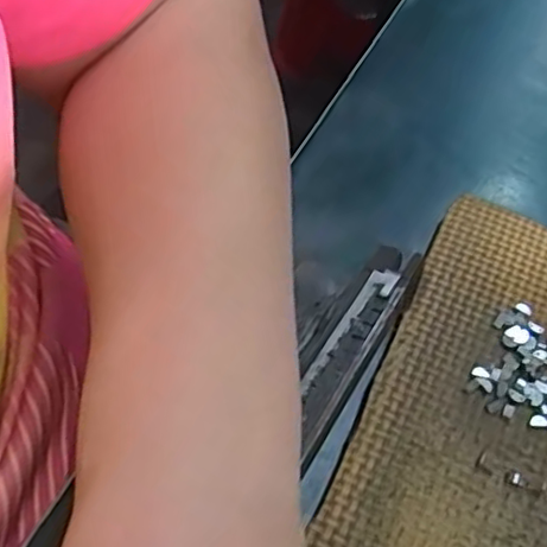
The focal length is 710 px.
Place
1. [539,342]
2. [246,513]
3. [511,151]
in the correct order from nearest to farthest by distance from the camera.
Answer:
[246,513]
[539,342]
[511,151]

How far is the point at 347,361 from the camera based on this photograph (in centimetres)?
26.0

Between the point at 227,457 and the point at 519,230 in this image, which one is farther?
the point at 519,230

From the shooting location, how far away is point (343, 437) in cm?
26.2

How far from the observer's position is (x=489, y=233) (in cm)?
30.0

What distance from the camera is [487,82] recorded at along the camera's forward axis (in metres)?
0.357

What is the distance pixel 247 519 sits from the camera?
17.0 centimetres

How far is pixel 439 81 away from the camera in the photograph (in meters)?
0.357

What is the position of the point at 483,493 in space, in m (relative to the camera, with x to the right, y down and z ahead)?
(0.072, 0.074, 0.249)

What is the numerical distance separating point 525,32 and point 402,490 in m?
0.257

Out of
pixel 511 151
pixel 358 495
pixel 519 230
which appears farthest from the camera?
pixel 511 151

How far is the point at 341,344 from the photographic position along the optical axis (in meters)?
0.264

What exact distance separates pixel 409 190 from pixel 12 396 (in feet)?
0.629

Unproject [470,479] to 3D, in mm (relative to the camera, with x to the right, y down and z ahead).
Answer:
(68, 70, 251)

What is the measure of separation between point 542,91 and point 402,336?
6.76 inches

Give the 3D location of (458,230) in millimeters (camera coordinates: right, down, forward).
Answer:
(79, -18, 301)

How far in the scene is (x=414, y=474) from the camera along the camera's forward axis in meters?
0.250

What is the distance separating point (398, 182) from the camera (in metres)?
0.327

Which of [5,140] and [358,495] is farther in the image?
[358,495]

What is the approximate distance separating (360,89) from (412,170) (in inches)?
2.12

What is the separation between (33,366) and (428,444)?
0.551 ft

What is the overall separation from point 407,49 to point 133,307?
0.772ft
